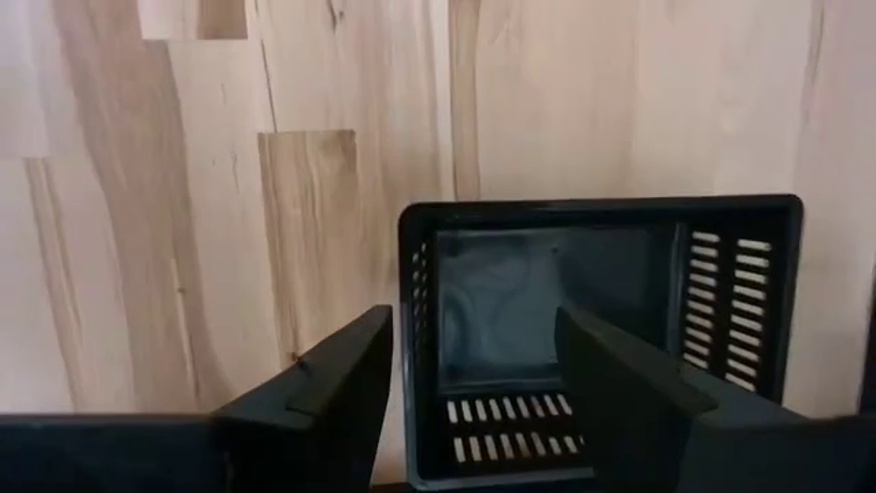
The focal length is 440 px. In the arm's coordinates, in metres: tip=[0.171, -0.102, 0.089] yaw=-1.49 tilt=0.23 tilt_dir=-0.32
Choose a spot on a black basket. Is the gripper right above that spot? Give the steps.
Black basket: at (676, 266)
Where the gripper would land: (441, 257)
Error right in the image ≈ 0.126 m
Error up in the image ≈ -0.007 m
Image right, in the arm's axes = (cos(yaw), sin(yaw)) = (cos(-1.49), sin(-1.49)) = (0.081, -0.997)
Image up, in the arm's axes = (-sin(yaw), cos(yaw)) = (0.997, 0.081)
Move = error right × image right + error up × image up = 0.126 × (0.081, -0.997) + (-0.007) × (0.997, 0.081) = (0.003, -0.126) m
New position = tip + move = (0.171, -0.102) + (0.003, -0.126) = (0.174, -0.228) m
Length of the move = √(0.003² + (-0.126)²) = 0.126 m
Lined up (within 0.02 m)? 0.126 ≥ 0.02, so no
